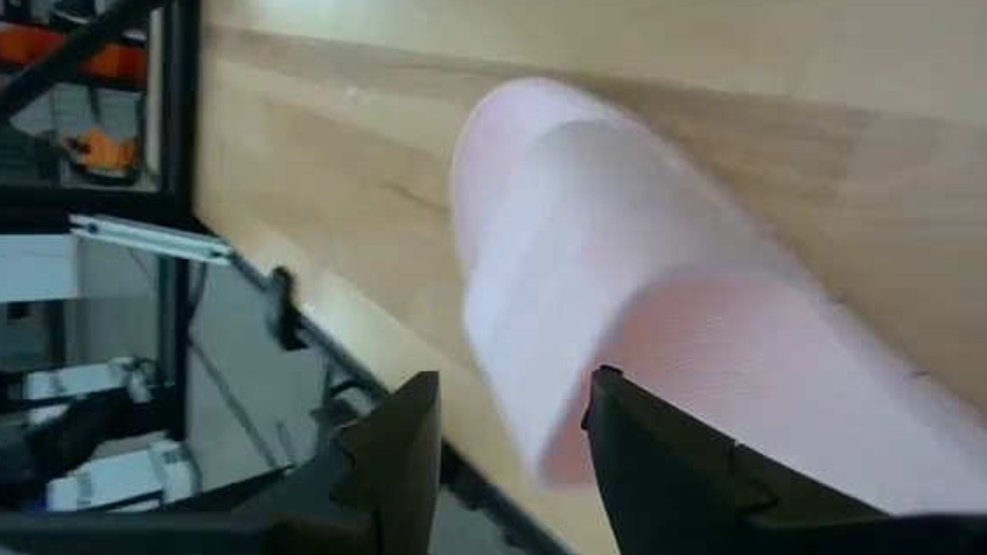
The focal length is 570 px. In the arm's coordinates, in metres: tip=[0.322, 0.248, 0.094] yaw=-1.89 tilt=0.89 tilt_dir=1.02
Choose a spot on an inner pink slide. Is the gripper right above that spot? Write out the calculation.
Inner pink slide: pixel (627, 275)
Where the gripper would land: (745, 319)
Error right in the image ≈ -0.011 m
Error up in the image ≈ 0.016 m
Image right, in the arm's axes = (cos(yaw), sin(yaw)) = (cos(-1.89), sin(-1.89)) = (-0.314, -0.949)
Image up, in the arm's axes = (-sin(yaw), cos(yaw)) = (0.949, -0.314)
Move = error right × image right + error up × image up = -0.011 × (-0.314, -0.949) + 0.016 × (0.949, -0.314) = (0.019, 0.005) m
Goal = tip + move = (0.322, 0.248) + (0.019, 0.005) = (0.341, 0.253) m
Length of the move = √(0.019² + 0.005²) = 0.01965 m
Lined up (within 0.02 m)? 0.01965 < 0.02, so yes
